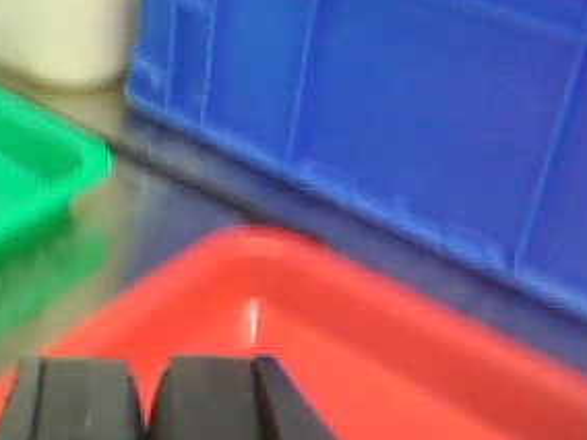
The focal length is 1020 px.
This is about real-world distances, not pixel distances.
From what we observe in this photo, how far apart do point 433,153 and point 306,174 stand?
0.081 meters

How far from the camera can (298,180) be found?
0.599m

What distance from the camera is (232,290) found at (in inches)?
19.30

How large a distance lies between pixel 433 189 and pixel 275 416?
0.460 m

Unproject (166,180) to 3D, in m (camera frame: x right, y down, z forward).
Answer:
(-0.074, -0.023, 0.597)

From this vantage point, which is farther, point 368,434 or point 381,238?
point 381,238

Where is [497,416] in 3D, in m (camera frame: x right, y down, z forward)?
(0.084, 0.082, 0.452)

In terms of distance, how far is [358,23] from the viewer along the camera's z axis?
0.539 m

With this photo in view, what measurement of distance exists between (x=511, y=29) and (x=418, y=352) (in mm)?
158

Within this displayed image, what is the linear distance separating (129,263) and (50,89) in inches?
7.91

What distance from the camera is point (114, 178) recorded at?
0.592m

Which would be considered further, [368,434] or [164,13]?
[164,13]

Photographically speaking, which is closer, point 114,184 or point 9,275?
point 9,275

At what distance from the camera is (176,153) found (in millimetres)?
621

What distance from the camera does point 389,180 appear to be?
1.873ft

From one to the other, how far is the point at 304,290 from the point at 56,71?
10.66 inches

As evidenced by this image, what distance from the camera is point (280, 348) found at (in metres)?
0.481

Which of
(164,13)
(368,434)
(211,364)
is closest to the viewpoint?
(211,364)

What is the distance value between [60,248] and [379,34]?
7.86 inches

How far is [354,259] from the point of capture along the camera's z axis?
21.68 inches

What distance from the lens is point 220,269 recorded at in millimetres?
483

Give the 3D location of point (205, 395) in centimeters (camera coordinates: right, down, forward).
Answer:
(-1.0, 1.9, 11.1)

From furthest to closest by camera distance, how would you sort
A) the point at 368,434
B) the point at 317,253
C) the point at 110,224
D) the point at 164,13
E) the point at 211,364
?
the point at 164,13 → the point at 110,224 → the point at 317,253 → the point at 368,434 → the point at 211,364
